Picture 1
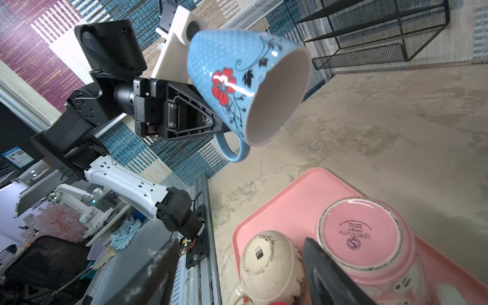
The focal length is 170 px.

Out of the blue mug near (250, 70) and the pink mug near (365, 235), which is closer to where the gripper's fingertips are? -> the blue mug
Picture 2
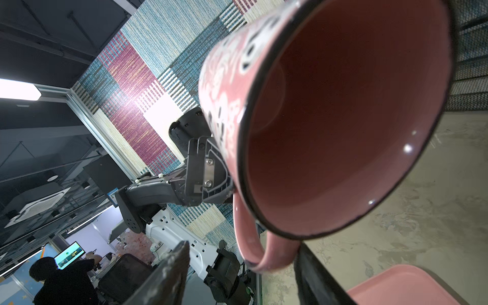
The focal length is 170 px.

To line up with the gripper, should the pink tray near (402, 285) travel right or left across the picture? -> left
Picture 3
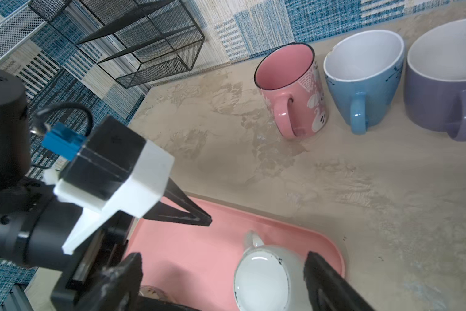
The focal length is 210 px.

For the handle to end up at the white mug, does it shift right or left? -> left
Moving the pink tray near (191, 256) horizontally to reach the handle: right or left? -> right
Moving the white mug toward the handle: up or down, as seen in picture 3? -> up
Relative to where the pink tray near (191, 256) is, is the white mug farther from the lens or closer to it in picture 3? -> closer
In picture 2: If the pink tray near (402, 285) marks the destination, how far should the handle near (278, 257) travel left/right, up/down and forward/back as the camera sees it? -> right: 24.4 cm, then down: 15.7 cm, then forward: 19.5 cm
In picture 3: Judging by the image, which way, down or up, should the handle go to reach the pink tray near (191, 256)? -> down
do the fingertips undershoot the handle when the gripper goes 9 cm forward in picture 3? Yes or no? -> yes
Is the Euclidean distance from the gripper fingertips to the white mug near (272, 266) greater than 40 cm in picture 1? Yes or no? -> no
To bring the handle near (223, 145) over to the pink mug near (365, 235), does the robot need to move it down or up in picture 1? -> down
